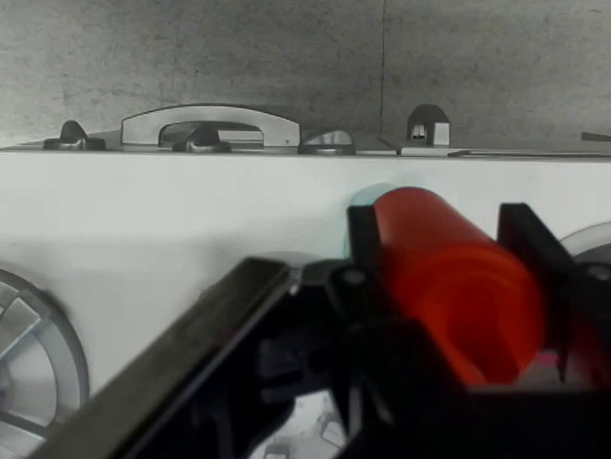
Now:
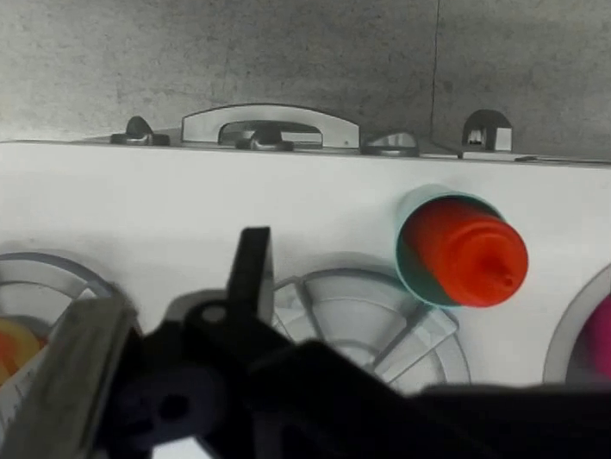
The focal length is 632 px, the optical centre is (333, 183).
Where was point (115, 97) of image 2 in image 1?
[61, 98]
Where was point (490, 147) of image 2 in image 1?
[430, 142]
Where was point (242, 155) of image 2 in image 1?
[176, 158]
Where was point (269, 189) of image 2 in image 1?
[203, 191]
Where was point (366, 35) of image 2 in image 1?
[314, 32]
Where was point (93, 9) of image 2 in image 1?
[35, 9]
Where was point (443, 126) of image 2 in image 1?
[392, 120]
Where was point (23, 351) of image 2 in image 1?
out of view
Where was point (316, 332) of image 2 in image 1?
hidden
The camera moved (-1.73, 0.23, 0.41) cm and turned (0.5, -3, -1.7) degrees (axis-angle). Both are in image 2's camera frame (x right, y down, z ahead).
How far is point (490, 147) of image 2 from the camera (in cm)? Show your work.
In image 1: (430, 142)
Lens distortion: small
Without the rotation = (430, 142) rotated by (-0.5, 3, 1.7) degrees = (465, 151)
Disparity in x = 465 - 490 = -25 px
Pixels from centre = 465 - 333 = 132 px
Depth = (focal length × move right - pixels from centre × move ahead) / disparity = (632 × (-1.73) - 132 × 0.41) / (-25) = (-1093.36 - 54.12) / (-25) = -1147.48 / (-25) = 45.9 cm
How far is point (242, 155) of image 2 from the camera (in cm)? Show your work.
In image 1: (176, 158)
Lens distortion: small
Without the rotation = (176, 158) rotated by (-0.5, 3, 1.7) degrees = (211, 160)
Disparity in x = 211 - 242 = -31 px
Pixels from centre = 211 - 333 = -122 px
Depth = (focal length × move right - pixels from centre × move ahead) / disparity = (632 × (-1.73) - (-122) × 0.41) / (-31) = (-1093.36 - (-50.02)) / (-31) = -1043.34 / (-31) = 33.7 cm
